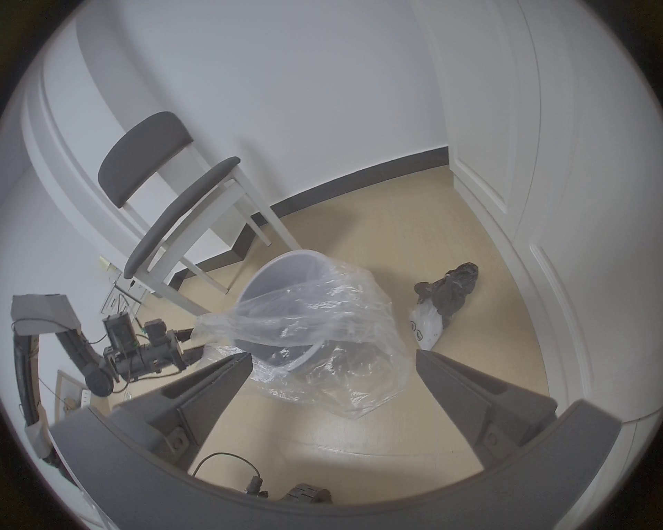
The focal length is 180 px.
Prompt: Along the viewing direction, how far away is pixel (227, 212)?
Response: 87.1 centimetres.

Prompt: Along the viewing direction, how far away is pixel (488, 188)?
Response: 34.5 centimetres.

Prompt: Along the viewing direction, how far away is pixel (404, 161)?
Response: 72.8 centimetres.

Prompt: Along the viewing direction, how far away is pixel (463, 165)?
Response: 43.5 centimetres.

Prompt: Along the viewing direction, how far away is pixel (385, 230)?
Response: 61.8 centimetres.

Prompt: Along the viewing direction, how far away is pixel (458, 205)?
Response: 54.0 centimetres.

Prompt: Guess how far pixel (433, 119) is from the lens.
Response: 55.8 centimetres.

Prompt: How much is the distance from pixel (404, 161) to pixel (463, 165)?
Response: 34.9 centimetres.

